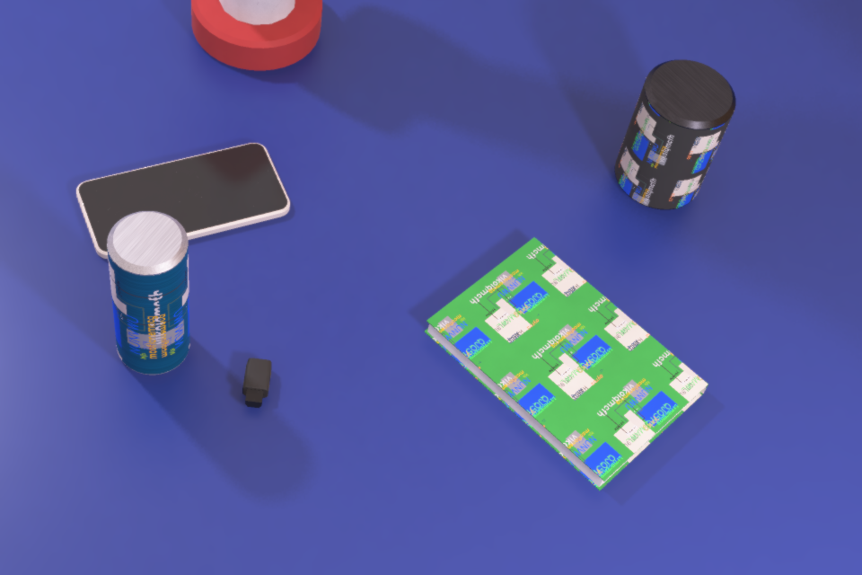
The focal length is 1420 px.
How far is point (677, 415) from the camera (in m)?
1.07
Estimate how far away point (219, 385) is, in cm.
103.9
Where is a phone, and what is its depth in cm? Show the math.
Location: (189, 193)
Opposite edges: (85, 222), (279, 177)
Apparent size = sqrt((279 - 85)^2 + (222 - 177)^2) = 199 px
Actual size: about 15.7 cm
Distance = focal length * actual size / apparent size = 1420 * 15.7 / 199 = 112.0 cm
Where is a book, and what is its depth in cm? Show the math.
Location: (566, 361)
Opposite edges: (479, 279), (655, 438)
Apparent size = sqrt((655 - 479)^2 + (438 - 279)^2) = 237 px
Actual size: about 18.3 cm
Distance = focal length * actual size / apparent size = 1420 * 18.3 / 237 = 109.6 cm
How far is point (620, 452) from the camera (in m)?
1.03
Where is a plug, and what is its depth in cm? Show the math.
Location: (256, 381)
Opposite edges: (253, 407), (260, 358)
Apparent size = sqrt((260 - 253)^2 + (407 - 358)^2) = 49 px
Actual size: about 3.8 cm
Distance = focal length * actual size / apparent size = 1420 * 3.8 / 49 = 110.1 cm
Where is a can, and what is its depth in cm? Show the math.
Location: (150, 291)
Opposite edges: (111, 293), (187, 292)
Apparent size = sqrt((187 - 111)^2 + (293 - 292)^2) = 76 px
Actual size: about 5.1 cm
Distance = focal length * actual size / apparent size = 1420 * 5.1 / 76 = 95.3 cm
